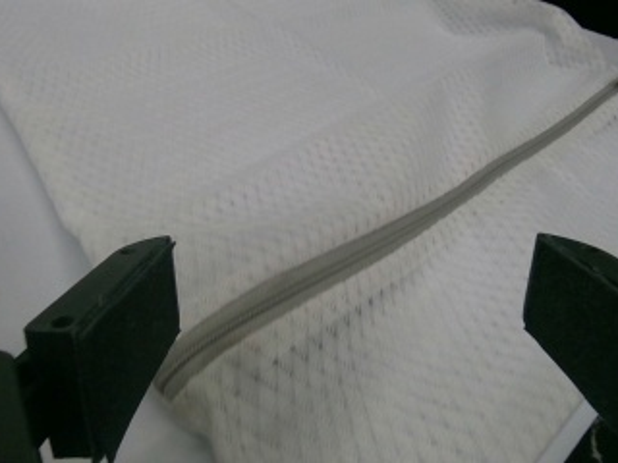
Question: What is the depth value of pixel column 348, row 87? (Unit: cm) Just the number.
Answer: 27.8

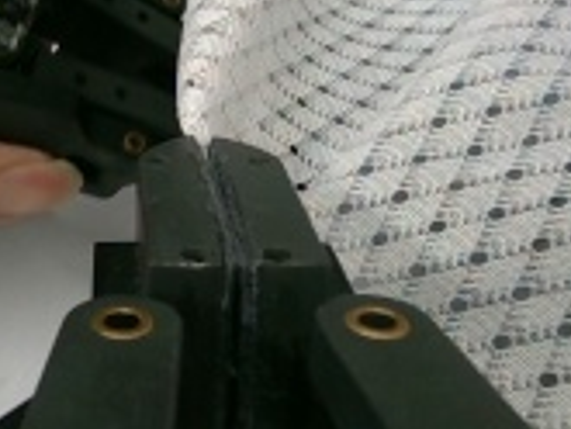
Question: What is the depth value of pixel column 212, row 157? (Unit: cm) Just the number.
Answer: 11.3

